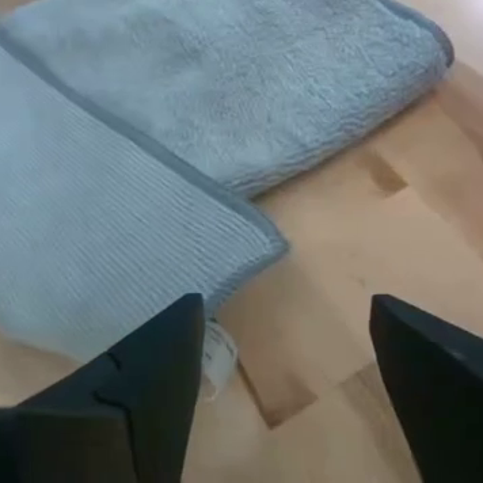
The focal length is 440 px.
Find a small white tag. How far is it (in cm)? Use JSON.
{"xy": [216, 358], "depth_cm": 14.4}
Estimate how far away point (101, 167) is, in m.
0.180
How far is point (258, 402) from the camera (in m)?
0.140
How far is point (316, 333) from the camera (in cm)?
14.6
